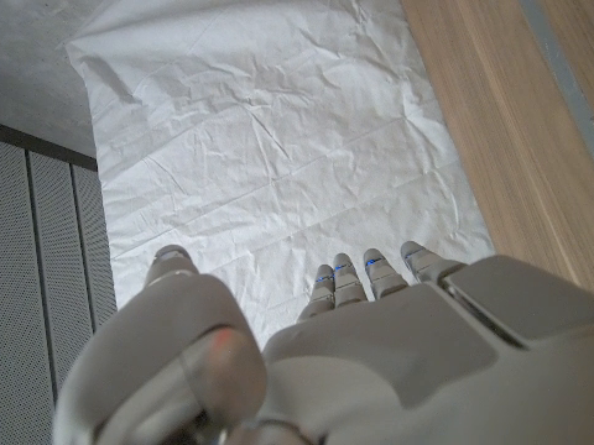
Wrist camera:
Query: Quick one: how much further out is the spot at pixel (491, 167) than the spot at pixel (557, 48)?
Result: 0.160 metres farther.
Query: Which object lies further away from the lens, the spot at pixel (555, 146) or the spot at pixel (17, 88)?
Result: The spot at pixel (17, 88) lies farther out.
Query: Which is nearest the camera out of the spot at pixel (421, 178) and the spot at pixel (73, 223)?
Result: The spot at pixel (421, 178), it seems.
Query: What depth would a depth sensor at the camera report for the spot at pixel (157, 55)?
Result: It's about 0.759 metres away.
